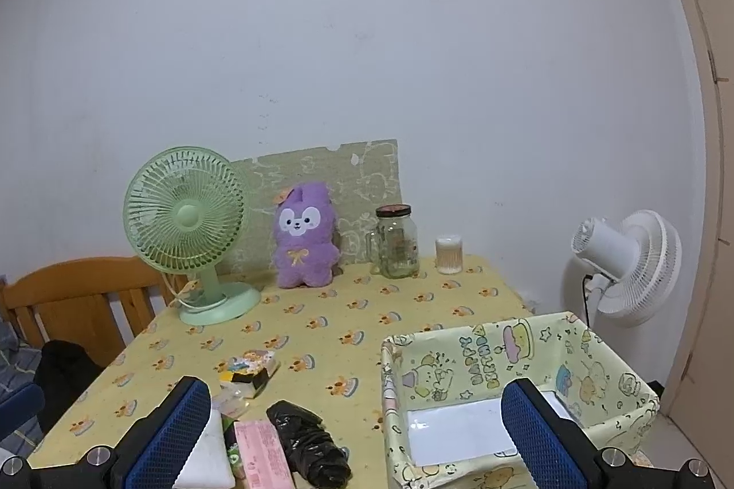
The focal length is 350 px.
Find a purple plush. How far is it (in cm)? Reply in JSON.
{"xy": [305, 218], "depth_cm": 70.9}
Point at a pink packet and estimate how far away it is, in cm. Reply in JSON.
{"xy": [270, 481], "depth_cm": 26.2}
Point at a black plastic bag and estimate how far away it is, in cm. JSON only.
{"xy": [311, 453], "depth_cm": 27.4}
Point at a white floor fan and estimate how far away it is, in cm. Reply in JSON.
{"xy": [636, 259], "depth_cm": 60.2}
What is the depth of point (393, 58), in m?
0.659
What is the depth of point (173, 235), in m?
0.507
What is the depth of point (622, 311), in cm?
61.0
